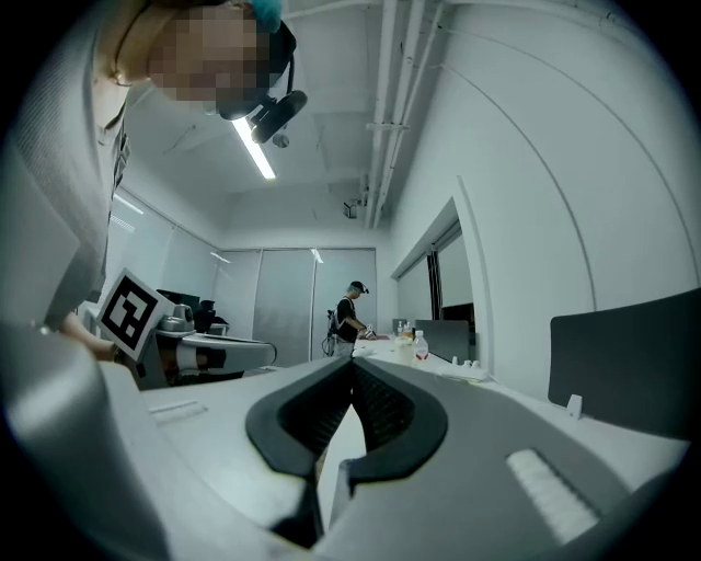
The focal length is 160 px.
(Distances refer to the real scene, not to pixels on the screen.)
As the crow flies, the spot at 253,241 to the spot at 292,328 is 209 centimetres.
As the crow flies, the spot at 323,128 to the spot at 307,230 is 193 centimetres.
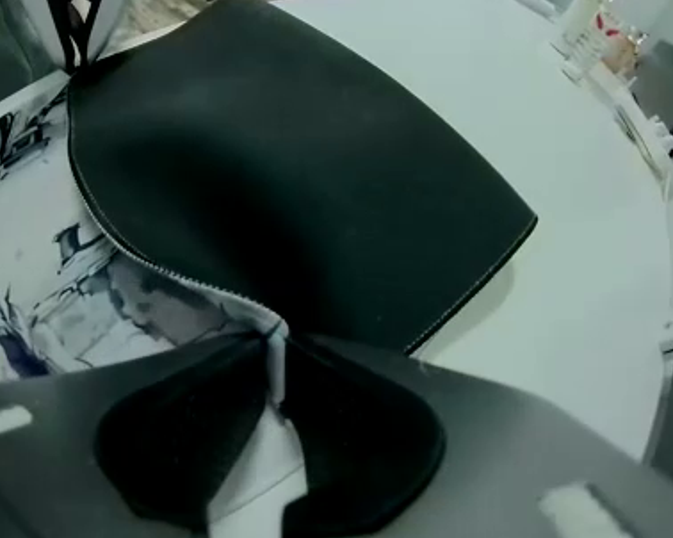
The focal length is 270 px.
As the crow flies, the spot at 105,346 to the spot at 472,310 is 19 centimetres.
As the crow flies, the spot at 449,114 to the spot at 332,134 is 13 centimetres.
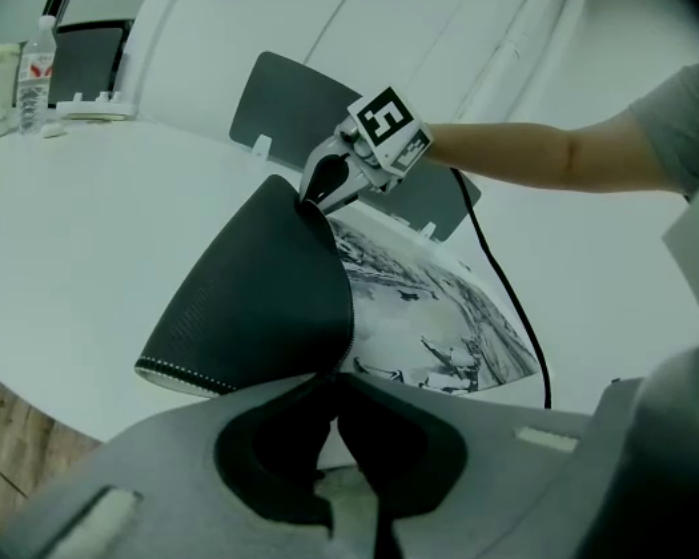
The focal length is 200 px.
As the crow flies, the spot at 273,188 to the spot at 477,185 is 76 centimetres.
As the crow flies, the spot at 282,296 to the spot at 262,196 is 14 centimetres.
